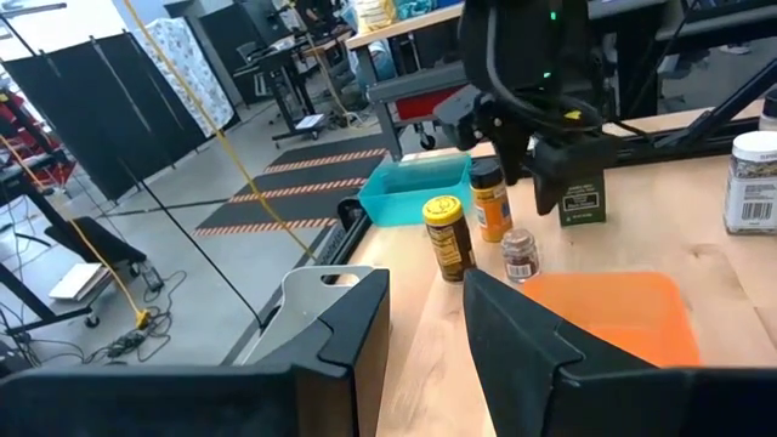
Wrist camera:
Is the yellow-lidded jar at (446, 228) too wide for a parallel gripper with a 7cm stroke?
No

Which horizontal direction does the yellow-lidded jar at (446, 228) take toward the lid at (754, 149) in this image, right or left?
Right

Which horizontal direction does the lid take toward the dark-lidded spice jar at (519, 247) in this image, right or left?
Left

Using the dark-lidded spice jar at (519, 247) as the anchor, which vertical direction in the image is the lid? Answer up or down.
Up

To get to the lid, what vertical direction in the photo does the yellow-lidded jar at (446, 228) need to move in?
Up

